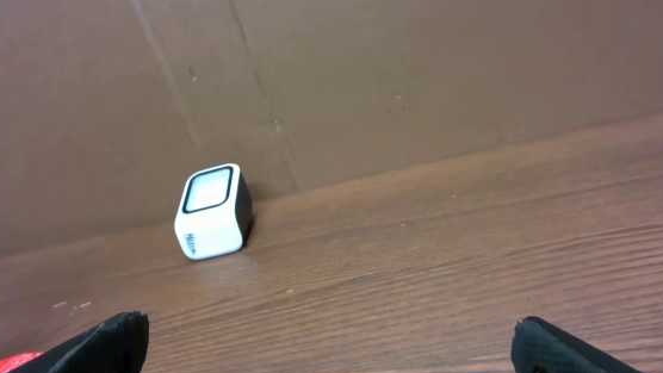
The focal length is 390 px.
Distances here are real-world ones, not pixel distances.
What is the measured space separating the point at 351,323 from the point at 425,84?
1.226ft

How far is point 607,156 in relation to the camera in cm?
49.5

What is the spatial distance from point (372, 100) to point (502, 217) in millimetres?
262

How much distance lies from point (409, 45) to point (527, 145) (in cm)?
23.3

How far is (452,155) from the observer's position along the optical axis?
617 millimetres

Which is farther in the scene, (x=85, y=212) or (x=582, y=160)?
(x=85, y=212)

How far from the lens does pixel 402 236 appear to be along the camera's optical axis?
462mm

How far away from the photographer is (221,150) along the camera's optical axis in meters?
0.655

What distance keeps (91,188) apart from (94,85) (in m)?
0.202

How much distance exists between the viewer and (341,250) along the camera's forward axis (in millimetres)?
471

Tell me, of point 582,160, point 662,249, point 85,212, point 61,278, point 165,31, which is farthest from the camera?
point 85,212

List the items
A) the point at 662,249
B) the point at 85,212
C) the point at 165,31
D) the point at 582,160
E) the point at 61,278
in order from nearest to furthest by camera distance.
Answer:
1. the point at 662,249
2. the point at 582,160
3. the point at 165,31
4. the point at 61,278
5. the point at 85,212

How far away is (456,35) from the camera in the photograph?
21.36 inches

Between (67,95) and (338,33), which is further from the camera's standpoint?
(67,95)

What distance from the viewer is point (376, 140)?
0.619 metres

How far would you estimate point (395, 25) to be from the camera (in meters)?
0.545

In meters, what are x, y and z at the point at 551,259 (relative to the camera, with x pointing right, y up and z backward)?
(0.207, -0.068, -0.360)

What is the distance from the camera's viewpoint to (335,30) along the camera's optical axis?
0.556m

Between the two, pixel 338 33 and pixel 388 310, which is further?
pixel 338 33

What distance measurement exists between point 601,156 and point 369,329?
39.1 cm

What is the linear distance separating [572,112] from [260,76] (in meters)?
0.470

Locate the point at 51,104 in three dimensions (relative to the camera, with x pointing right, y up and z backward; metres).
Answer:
(-0.475, 0.140, -0.652)

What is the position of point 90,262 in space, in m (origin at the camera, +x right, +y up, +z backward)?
(-0.406, -0.129, -0.643)
